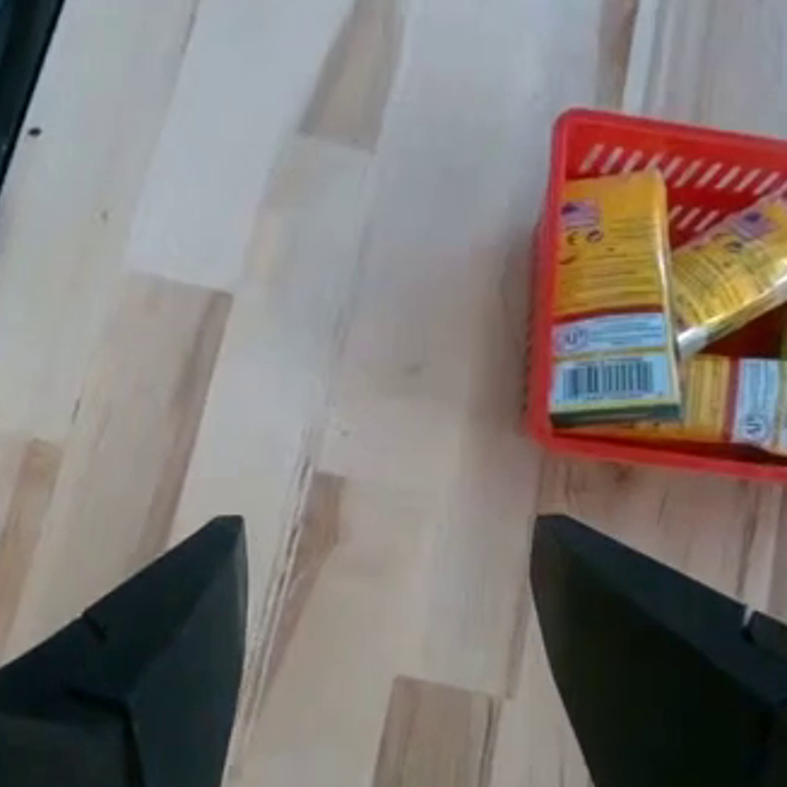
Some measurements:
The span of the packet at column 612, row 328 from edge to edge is 34 millimetres.
